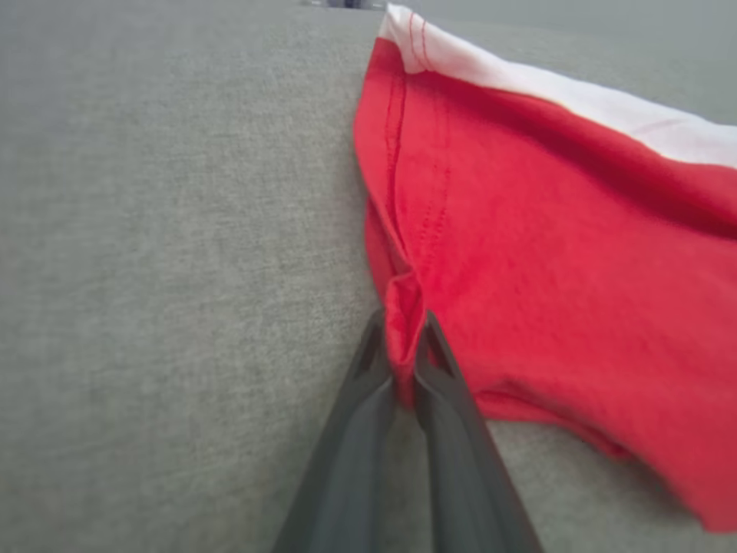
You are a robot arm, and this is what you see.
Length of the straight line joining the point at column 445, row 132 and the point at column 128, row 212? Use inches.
4.3
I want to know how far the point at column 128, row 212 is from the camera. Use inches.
4.4
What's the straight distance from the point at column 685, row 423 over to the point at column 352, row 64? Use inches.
7.4
